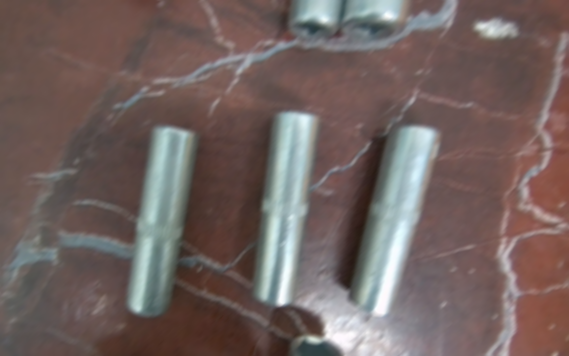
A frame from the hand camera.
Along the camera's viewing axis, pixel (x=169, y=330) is 8.7 centimeters out.
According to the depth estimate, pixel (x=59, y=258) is 7.8 centimeters from the camera.
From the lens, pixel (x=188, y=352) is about 8.9 centimeters away.
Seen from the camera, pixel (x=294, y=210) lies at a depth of 8.2 centimeters.
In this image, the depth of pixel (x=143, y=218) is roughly 7.4 centimeters.
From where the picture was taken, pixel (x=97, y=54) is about 7.6 centimeters away.
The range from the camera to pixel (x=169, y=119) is 8.2 centimeters.
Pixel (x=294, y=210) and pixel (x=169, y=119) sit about 4.0 centimeters from each other.
